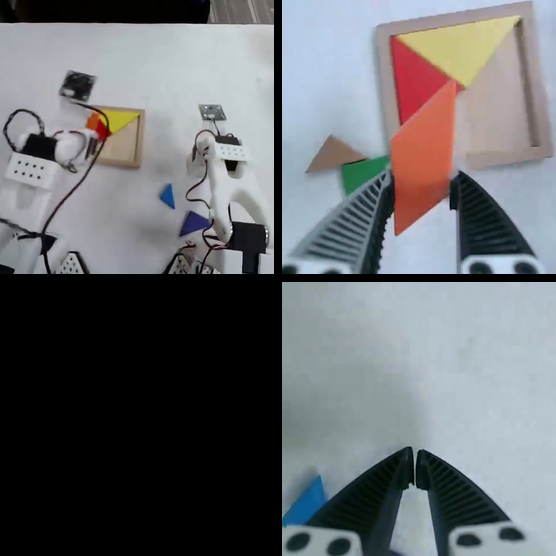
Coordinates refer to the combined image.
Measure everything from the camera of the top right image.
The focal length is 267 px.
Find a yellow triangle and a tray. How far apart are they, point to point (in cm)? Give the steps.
Yellow triangle: pixel (463, 42), depth: about 20.4 cm
Tray: pixel (539, 108), depth: about 20.1 cm
Gap across the image: about 7.6 cm
Depth gap = 20.4 - 20.1 = 0.3 cm
Distance = sqrt(gap across the image^2 + depth gap^2) = sqrt(7.6^2 + 0.3^2) = 7.6 cm
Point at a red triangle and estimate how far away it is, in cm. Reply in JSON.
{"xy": [416, 84], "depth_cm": 20.3}
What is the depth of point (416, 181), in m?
0.12
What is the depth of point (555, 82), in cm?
20.5
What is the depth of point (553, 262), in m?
0.20
